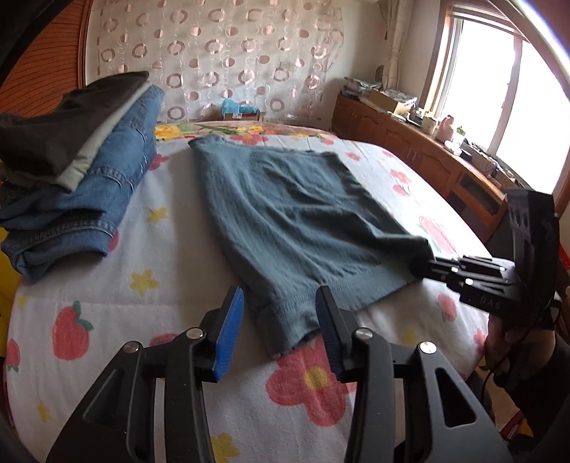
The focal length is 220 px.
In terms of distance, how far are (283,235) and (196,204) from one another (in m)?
0.102

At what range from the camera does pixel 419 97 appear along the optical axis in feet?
4.540

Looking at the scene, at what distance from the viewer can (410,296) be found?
0.600 feet

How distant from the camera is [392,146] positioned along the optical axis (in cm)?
147.5

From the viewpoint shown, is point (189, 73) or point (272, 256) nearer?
point (272, 256)

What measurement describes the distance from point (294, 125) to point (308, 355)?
223.4cm

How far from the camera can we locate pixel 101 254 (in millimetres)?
152

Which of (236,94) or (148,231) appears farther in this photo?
(236,94)

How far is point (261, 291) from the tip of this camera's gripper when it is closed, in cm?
2.3

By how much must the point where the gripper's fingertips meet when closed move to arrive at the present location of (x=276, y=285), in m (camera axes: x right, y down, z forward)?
(-0.002, -0.003, 0.021)

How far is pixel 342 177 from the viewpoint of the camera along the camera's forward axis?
0.291 metres

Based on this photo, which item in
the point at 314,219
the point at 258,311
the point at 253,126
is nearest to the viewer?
the point at 258,311

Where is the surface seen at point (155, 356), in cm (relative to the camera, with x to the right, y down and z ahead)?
(-4.6, 4.3, 6.5)

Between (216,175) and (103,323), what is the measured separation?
19.5 cm

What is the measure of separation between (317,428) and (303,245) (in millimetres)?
149

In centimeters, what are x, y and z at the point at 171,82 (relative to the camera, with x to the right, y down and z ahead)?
(-92.1, -134.1, 135.2)

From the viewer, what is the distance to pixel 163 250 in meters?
0.175

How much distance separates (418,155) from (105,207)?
1697mm

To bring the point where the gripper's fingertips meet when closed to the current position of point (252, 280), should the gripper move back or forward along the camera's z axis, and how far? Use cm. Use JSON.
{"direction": "forward", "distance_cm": 2.7}

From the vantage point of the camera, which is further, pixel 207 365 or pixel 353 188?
pixel 353 188

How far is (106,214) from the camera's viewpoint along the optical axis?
150 millimetres

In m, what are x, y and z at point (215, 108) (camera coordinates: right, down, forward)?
(-0.580, -1.191, 1.683)

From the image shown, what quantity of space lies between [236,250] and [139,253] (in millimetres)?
91

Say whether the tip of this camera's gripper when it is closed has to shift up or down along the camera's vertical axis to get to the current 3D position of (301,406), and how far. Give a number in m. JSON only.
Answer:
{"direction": "down", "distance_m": 0.069}

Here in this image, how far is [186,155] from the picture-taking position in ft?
0.976

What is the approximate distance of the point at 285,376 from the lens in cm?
12.3

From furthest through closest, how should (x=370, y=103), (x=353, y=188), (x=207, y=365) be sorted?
(x=370, y=103), (x=353, y=188), (x=207, y=365)
